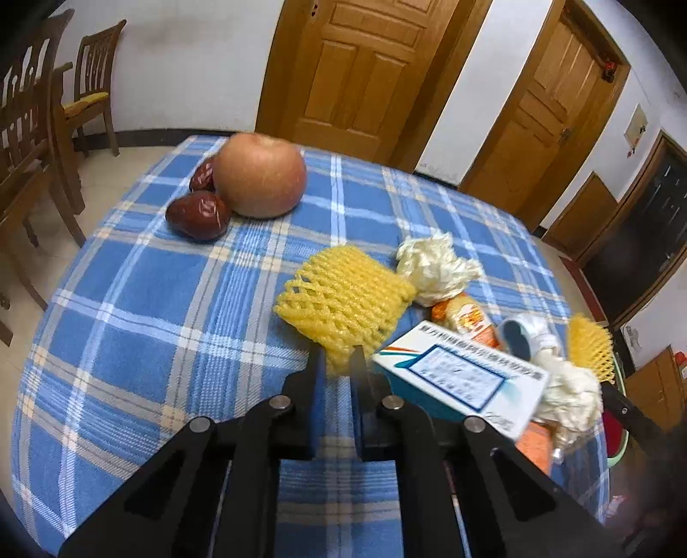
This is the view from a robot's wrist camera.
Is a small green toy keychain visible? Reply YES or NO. NO
So which is further, the surface at (340, 483) or the surface at (453, 91)? The surface at (453, 91)
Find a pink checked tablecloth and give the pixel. I don't see a pink checked tablecloth.
Give the pixel coordinates of the blue plaid tablecloth. (171, 335)
